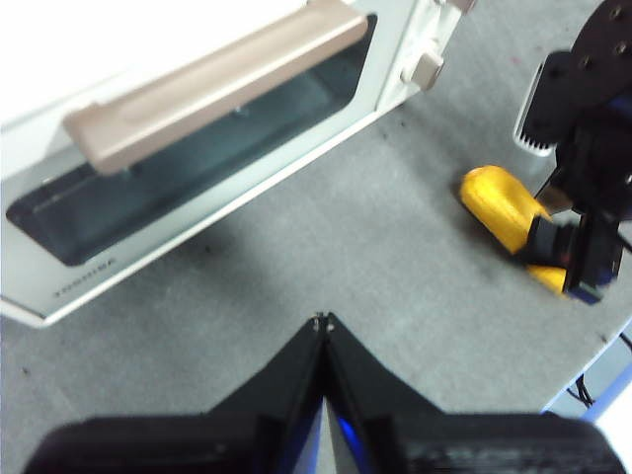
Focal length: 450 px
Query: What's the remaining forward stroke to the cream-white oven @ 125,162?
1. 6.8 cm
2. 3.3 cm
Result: 1
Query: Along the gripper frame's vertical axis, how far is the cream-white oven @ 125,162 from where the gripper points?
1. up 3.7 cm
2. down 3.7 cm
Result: 1
